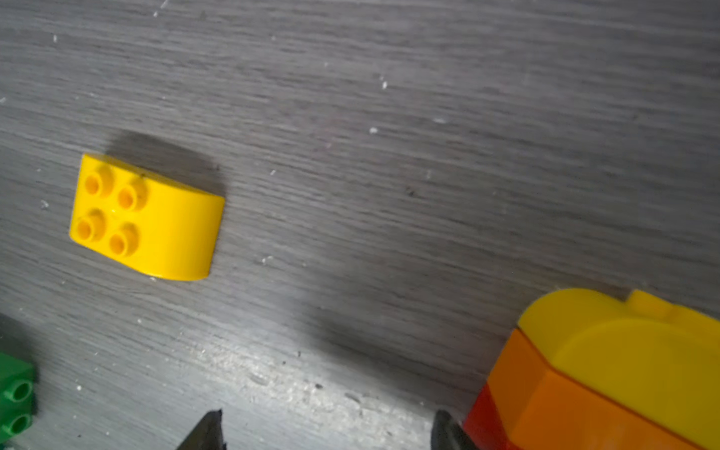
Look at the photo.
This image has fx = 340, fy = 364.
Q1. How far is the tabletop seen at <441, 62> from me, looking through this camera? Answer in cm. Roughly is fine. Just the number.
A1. 11

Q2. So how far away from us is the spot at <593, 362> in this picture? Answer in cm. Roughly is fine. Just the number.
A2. 7

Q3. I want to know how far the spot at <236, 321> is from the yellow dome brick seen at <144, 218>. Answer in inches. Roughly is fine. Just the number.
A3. 2

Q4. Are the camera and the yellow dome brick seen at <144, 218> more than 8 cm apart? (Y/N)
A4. Y

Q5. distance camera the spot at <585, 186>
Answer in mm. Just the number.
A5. 105

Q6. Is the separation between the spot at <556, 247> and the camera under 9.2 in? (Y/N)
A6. Y

